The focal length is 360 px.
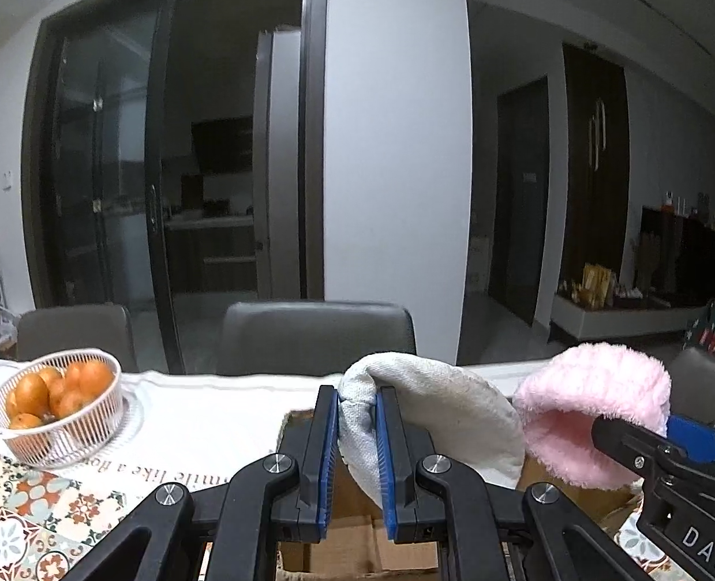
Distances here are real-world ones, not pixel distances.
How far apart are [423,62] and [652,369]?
1426 millimetres

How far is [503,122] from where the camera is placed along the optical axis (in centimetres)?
303.2

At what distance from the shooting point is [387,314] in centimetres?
64.5

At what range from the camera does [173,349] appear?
1.53 meters

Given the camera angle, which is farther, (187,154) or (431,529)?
(187,154)

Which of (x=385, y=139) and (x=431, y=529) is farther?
(x=385, y=139)

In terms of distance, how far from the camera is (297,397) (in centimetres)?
53.6

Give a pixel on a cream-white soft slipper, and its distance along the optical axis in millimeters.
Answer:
[446, 422], 127 millimeters

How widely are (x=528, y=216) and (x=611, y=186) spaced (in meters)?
0.82

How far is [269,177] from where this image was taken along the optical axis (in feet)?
4.80

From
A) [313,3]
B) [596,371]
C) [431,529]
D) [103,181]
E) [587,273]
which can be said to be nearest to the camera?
[431,529]

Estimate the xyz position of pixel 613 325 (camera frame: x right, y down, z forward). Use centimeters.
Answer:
(176.6, 22.1, 198.3)

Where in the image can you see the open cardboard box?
[360, 572]

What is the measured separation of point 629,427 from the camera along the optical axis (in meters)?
0.10

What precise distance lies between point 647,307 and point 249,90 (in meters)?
3.89

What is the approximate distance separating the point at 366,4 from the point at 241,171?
2486 millimetres

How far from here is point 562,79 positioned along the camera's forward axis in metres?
1.95

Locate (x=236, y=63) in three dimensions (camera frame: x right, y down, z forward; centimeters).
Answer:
(-116.9, -223.1, 280.3)

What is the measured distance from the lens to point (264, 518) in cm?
5.9
